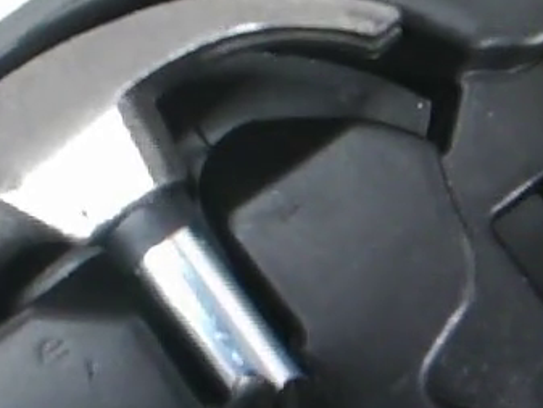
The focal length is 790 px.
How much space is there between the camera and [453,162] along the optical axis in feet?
0.469

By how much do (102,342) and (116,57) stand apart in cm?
4.7

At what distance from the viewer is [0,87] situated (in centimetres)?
13.2

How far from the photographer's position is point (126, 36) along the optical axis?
133 millimetres

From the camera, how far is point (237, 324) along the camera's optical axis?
0.427ft

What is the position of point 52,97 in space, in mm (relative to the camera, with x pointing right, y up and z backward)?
(-36, 17, -131)

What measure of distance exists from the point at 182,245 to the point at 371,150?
0.119ft

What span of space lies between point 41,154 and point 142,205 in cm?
1.9

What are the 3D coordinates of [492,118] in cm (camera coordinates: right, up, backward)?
(3.9, 1.5, -14.4)

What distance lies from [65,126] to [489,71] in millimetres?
74

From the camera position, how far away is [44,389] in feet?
0.406

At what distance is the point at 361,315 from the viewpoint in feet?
0.433

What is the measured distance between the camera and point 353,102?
0.146 meters

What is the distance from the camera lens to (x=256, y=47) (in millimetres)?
137

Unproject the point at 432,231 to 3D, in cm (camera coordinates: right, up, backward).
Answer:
(2.7, -0.5, -13.5)

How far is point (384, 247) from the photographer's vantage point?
0.134 metres

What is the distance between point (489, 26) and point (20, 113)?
0.262 feet
